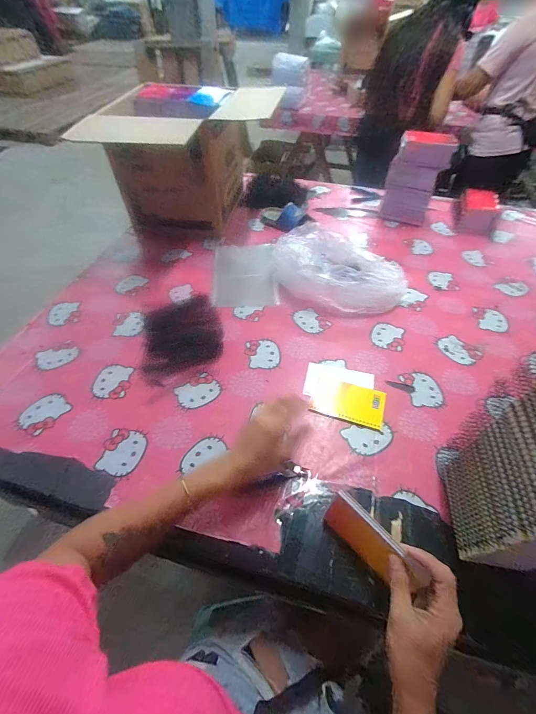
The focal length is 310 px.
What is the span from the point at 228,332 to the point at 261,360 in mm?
109

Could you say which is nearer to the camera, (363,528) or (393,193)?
(363,528)

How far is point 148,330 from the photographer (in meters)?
0.705

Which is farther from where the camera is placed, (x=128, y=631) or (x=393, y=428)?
(x=128, y=631)

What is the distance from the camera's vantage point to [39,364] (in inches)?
25.53

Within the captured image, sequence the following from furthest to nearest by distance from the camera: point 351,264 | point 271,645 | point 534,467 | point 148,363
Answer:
point 351,264, point 148,363, point 271,645, point 534,467

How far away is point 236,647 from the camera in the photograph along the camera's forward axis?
1.640 ft

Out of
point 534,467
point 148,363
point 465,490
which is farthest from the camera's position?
point 148,363

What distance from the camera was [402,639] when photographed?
32.7 cm

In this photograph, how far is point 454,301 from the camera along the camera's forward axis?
0.773m

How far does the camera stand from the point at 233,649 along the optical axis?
1.636 ft

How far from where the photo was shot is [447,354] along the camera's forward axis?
0.668 metres

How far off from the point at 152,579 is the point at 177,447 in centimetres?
90.7

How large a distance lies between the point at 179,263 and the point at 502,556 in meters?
0.896

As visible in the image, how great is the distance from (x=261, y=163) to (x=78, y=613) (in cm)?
267.6

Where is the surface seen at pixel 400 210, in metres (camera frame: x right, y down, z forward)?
(0.432, -0.476, 1.019)

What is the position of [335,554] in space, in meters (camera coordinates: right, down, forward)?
(0.095, 0.277, 0.440)

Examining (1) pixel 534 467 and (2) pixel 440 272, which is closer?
(1) pixel 534 467

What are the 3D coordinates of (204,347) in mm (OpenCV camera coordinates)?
(-135, -20, 669)

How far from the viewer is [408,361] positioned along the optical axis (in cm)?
65.4

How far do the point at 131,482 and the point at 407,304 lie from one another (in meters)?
0.694

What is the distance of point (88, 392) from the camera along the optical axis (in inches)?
23.81

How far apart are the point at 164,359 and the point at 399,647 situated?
1.840 ft
